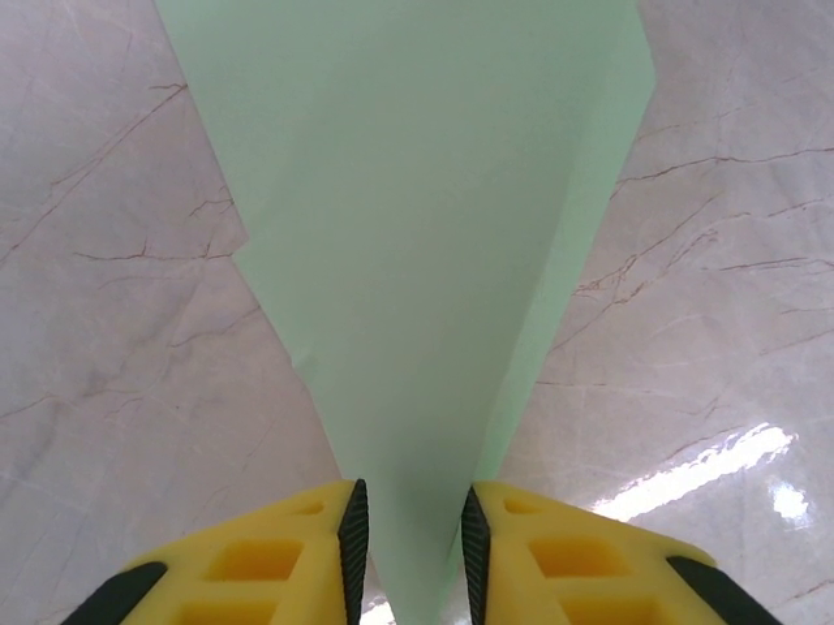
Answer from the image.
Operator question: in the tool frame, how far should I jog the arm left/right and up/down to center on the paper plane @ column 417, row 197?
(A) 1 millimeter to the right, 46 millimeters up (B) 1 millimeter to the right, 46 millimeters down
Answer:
(A) 1 millimeter to the right, 46 millimeters up
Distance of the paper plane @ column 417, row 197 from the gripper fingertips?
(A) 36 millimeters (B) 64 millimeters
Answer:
(B) 64 millimeters
